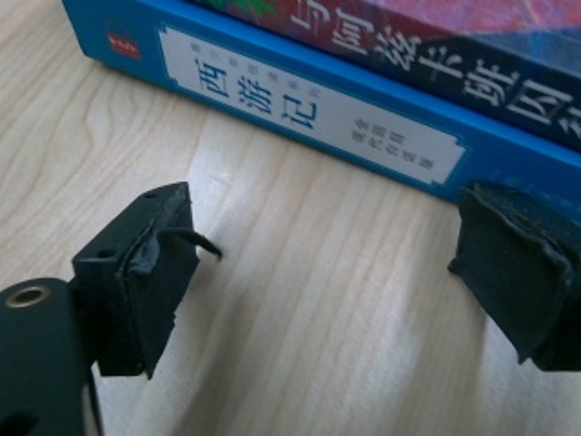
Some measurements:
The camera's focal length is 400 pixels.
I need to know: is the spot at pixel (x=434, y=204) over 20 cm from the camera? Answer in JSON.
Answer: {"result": false}
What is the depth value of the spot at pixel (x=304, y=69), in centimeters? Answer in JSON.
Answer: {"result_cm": 9.4}
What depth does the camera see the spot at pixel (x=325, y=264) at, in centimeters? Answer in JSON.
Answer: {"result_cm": 10.3}
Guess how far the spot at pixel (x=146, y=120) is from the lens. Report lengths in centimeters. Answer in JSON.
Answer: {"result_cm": 12.5}
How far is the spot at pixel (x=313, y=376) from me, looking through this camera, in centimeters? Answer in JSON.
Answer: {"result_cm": 9.1}
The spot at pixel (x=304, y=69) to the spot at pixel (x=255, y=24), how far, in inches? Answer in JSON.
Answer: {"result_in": 0.7}
